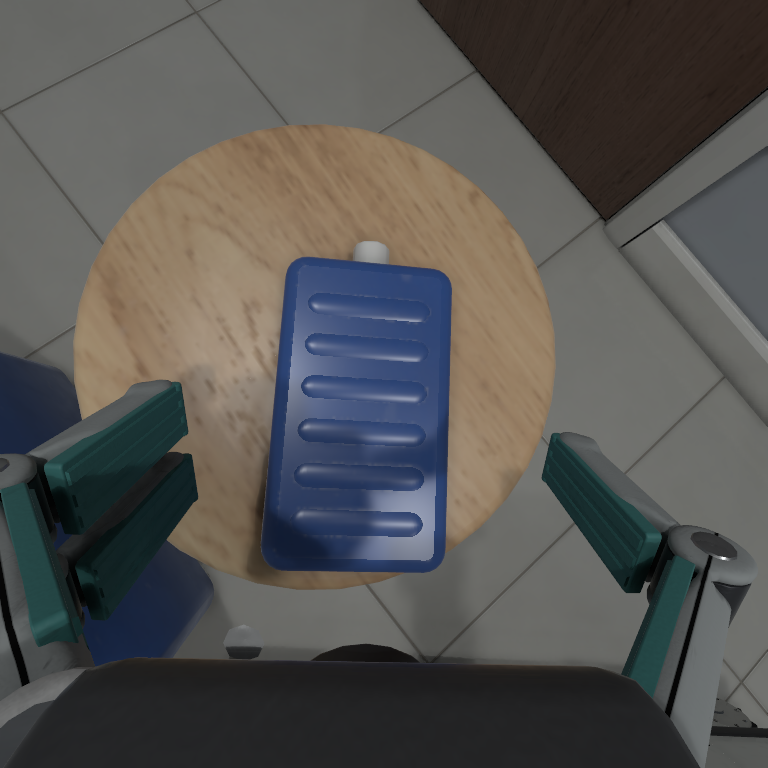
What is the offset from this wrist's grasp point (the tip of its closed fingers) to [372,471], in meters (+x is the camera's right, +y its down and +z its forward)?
(-0.001, 0.021, 0.058)

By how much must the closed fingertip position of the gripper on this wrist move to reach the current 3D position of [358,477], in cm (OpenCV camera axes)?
(-0.8, 2.4, 5.6)

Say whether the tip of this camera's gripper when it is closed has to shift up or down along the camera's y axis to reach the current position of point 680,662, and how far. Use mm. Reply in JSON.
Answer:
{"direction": "down", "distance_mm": 21}

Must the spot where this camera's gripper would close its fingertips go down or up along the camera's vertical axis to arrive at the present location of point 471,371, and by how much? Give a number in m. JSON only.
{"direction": "up", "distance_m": 0.030}

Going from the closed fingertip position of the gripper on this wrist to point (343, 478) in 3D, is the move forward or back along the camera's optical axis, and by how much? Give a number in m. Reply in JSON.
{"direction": "forward", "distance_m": 0.056}

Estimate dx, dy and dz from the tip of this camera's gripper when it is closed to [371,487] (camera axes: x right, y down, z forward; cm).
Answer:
(-0.2, 2.9, 5.7)

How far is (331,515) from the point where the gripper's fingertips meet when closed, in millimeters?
70

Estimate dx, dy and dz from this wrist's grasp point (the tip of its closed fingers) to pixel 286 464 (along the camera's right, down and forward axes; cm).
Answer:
(-4.3, 1.7, 5.4)

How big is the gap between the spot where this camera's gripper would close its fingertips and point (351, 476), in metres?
0.062

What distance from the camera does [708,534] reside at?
8.4 centimetres

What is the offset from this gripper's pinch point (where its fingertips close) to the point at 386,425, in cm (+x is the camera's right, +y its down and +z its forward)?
(0.6, -0.1, 6.2)

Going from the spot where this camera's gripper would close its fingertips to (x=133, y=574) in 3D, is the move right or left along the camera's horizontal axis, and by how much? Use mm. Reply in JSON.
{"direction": "left", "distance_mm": 61}

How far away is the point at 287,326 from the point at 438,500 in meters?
0.116

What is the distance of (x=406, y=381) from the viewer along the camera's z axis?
197 millimetres

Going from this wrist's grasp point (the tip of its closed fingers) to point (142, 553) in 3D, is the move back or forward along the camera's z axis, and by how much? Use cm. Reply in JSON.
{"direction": "back", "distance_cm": 2.6}

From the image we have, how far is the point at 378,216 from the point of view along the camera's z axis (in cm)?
24.7

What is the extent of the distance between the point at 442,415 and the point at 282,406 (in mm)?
81

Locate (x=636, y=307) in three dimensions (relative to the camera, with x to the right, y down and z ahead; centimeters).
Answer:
(50.4, -15.3, 76.6)

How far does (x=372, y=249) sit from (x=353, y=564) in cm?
16.4

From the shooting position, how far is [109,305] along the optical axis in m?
0.219
